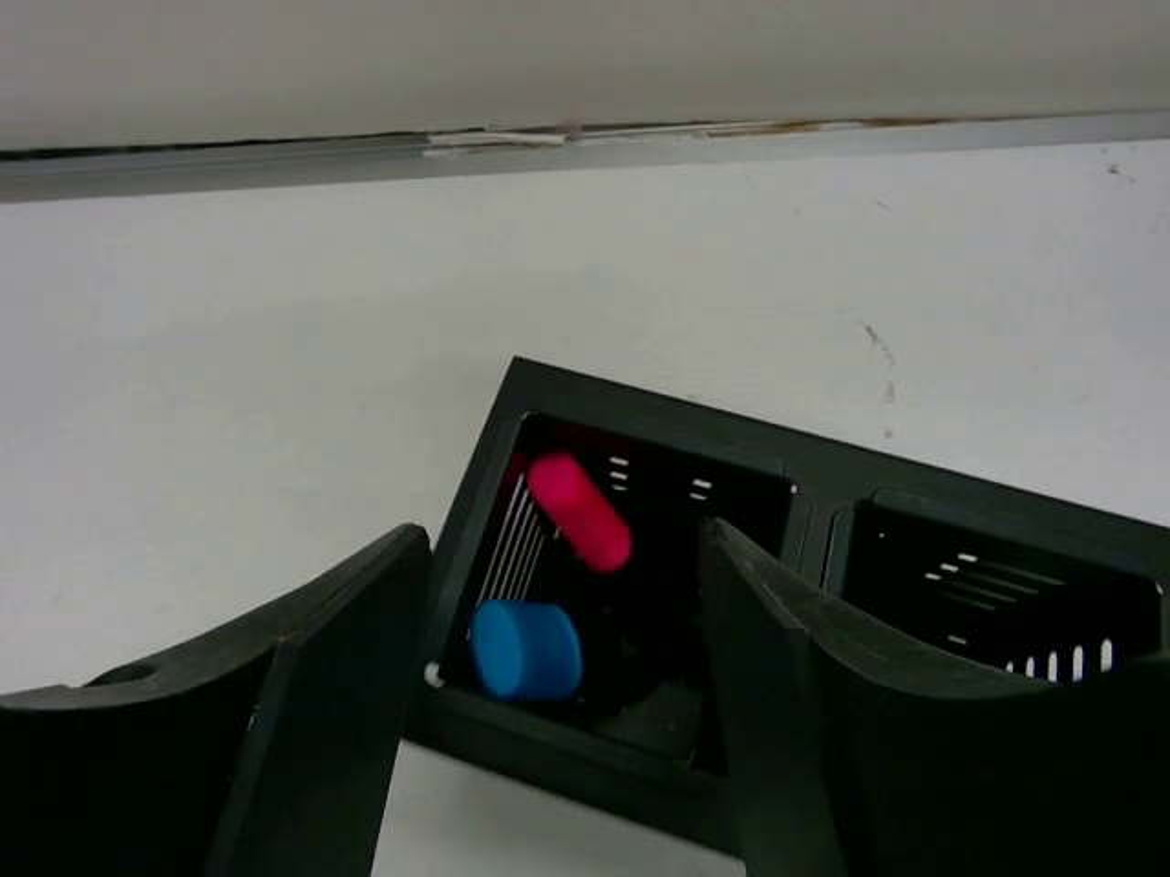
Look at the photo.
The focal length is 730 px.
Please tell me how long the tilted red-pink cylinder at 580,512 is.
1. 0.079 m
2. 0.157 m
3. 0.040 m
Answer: 3
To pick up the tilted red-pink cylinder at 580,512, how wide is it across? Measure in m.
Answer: 0.016 m
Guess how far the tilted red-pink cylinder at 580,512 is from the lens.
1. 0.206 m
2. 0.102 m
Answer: 1
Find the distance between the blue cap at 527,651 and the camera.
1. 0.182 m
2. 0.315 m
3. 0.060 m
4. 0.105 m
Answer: 1
